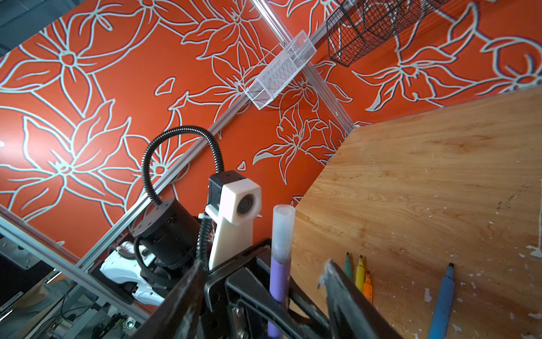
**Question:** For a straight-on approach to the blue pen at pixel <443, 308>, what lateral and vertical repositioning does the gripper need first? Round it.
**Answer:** right by 25 cm, then down by 20 cm

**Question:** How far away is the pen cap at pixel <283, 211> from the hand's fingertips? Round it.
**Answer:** 4 cm

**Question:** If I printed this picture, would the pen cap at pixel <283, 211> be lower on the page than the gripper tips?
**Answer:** no

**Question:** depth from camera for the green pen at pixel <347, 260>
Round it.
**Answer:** 42 cm

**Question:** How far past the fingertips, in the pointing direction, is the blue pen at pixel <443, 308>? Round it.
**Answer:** 9 cm

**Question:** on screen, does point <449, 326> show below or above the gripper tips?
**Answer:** below

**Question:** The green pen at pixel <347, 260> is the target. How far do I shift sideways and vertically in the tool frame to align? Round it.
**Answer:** right by 19 cm, then down by 28 cm

